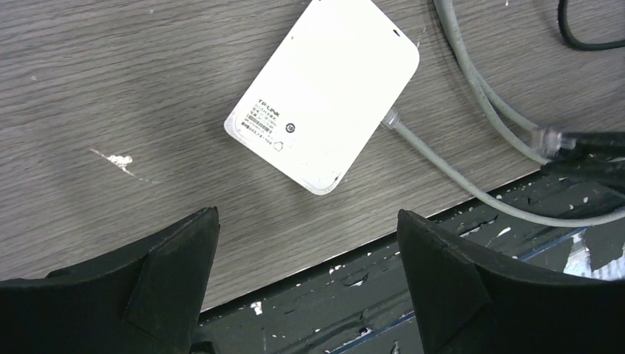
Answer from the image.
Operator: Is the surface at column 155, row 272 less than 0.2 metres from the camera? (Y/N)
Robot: Y
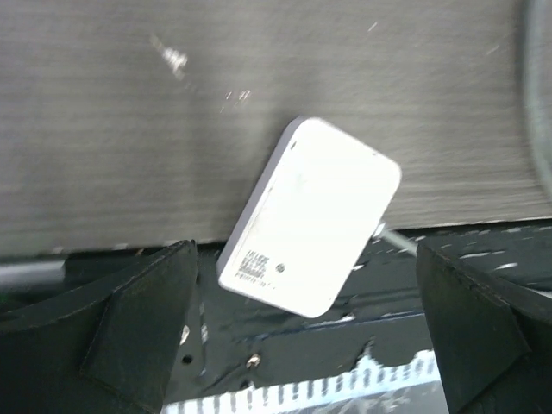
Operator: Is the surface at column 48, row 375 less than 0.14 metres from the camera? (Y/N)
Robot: Y
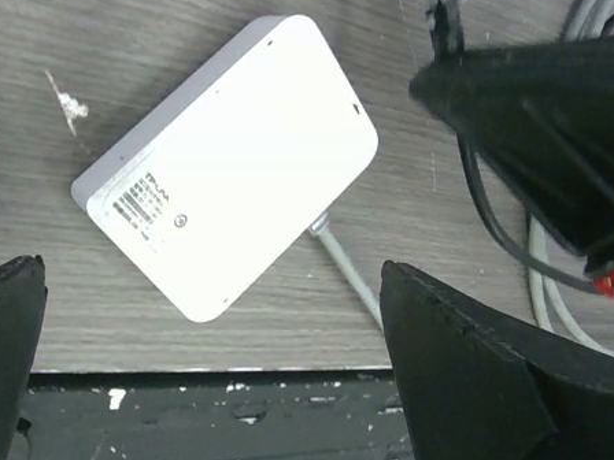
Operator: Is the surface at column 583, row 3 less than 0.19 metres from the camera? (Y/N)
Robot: N
